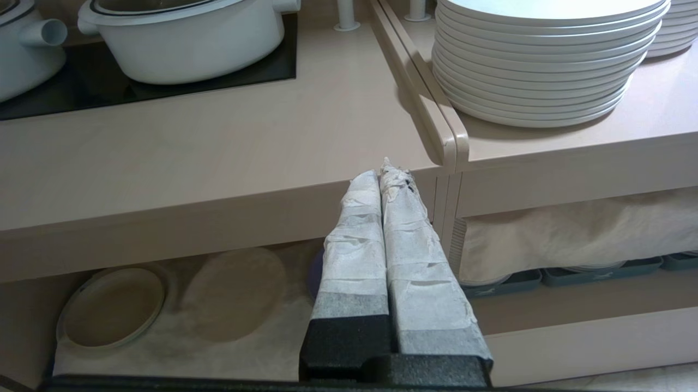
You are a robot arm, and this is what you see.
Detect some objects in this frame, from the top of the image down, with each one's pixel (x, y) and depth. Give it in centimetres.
white plate: [465, 19]; 36.2 cm
white plate: [447, 31]; 39.6 cm
white cooking pot: [156, 42]; 52.6 cm
white plate: [449, 43]; 40.1 cm
white plate: [508, 47]; 34.7 cm
white cooking pot: [31, 53]; 60.8 cm
white plate: [455, 69]; 40.8 cm
white plate: [605, 71]; 35.3 cm
black cooktop: [90, 77]; 64.6 cm
white plate: [453, 94]; 42.7 cm
white plate: [529, 108]; 38.1 cm
white plate: [118, 306]; 76.5 cm

